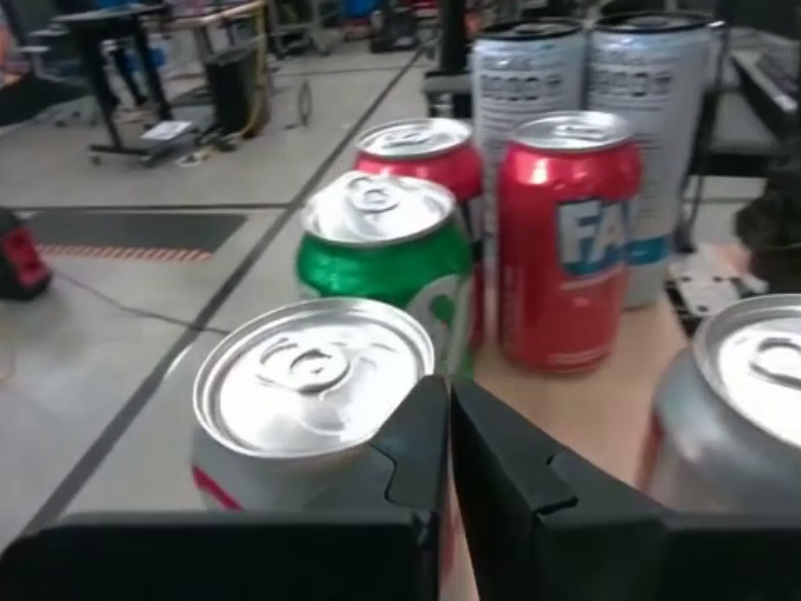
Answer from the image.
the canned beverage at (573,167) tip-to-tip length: 0.126 m
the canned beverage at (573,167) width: 0.056 m
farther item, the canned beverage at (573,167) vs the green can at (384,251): The canned beverage
